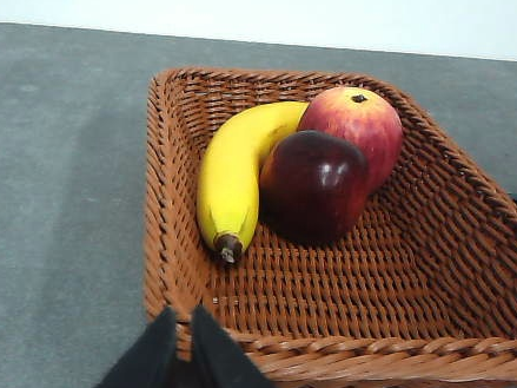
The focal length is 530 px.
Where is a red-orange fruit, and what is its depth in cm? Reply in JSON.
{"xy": [357, 122], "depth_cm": 33.8}
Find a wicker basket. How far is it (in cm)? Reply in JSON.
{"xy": [386, 354], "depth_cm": 19.6}
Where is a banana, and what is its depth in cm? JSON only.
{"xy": [237, 172], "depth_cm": 31.9}
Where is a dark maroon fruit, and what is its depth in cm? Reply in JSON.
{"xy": [313, 184], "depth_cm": 30.1}
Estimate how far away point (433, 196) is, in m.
0.33
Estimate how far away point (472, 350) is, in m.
0.20
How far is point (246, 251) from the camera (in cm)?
32.0
